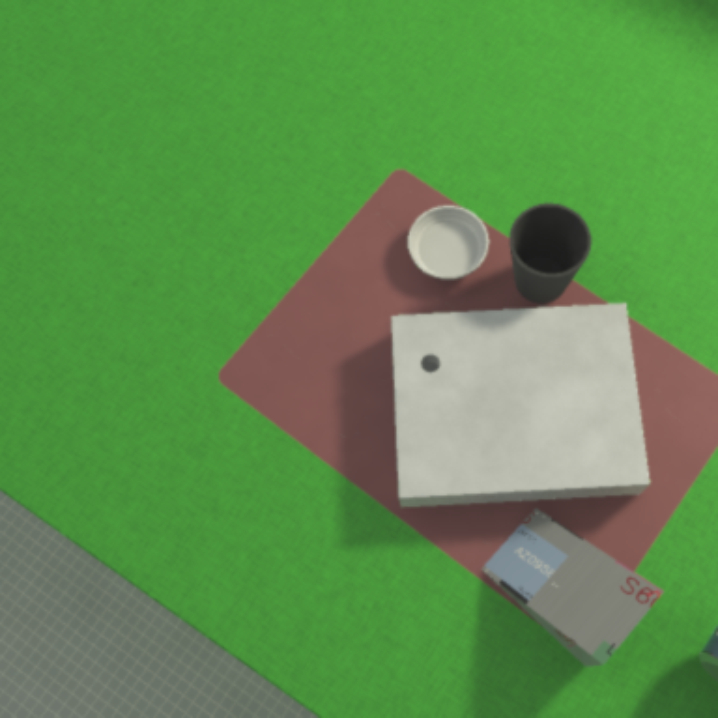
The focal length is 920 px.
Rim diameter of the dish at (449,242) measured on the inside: 71 millimeters
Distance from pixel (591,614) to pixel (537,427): 159 millimeters
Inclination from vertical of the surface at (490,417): 90°
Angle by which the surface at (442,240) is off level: 0°
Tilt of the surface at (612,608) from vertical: 53°
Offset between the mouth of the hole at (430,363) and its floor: 21 millimeters
